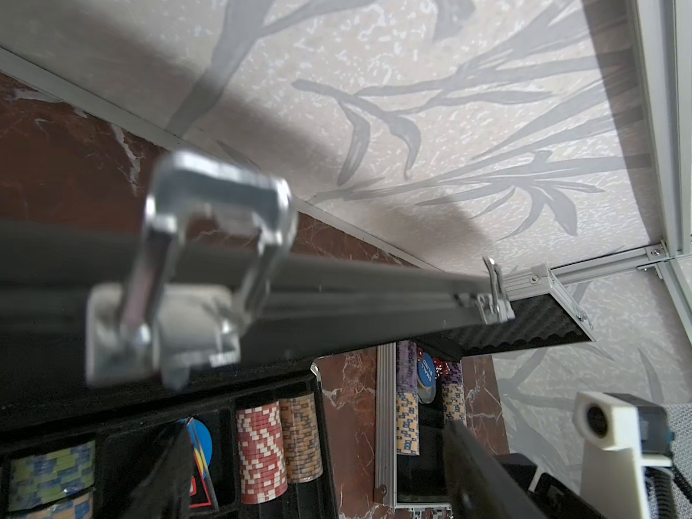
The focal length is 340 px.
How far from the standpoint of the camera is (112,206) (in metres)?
0.288

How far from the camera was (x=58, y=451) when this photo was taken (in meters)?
0.193

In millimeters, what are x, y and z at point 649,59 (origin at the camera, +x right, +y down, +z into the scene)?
(243, -151, 275)

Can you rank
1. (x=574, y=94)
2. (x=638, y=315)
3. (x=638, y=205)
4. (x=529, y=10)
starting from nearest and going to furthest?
1. (x=529, y=10)
2. (x=574, y=94)
3. (x=638, y=205)
4. (x=638, y=315)

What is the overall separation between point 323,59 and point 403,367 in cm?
37.4

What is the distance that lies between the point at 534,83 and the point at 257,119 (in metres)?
0.289

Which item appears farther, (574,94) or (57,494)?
(574,94)

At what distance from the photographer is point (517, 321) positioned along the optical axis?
0.500 metres

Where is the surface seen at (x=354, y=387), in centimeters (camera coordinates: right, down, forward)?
(1.0, 15.7, 45.5)

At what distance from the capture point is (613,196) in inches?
21.65

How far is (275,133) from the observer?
384 millimetres

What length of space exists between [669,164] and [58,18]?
627 millimetres

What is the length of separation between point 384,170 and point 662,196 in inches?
14.73

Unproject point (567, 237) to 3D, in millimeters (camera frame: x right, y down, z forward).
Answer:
(434, -41, 682)

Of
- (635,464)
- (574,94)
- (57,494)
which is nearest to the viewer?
(57,494)

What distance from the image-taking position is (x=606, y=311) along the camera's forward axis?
0.757 metres

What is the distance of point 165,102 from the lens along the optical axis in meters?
0.334

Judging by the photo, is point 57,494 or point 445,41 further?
point 445,41

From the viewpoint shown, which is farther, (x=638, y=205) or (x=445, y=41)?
(x=638, y=205)

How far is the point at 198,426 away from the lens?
0.281 m

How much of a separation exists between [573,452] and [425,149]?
70.2 cm

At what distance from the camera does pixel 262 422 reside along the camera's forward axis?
0.967ft

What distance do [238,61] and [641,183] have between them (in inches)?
23.06
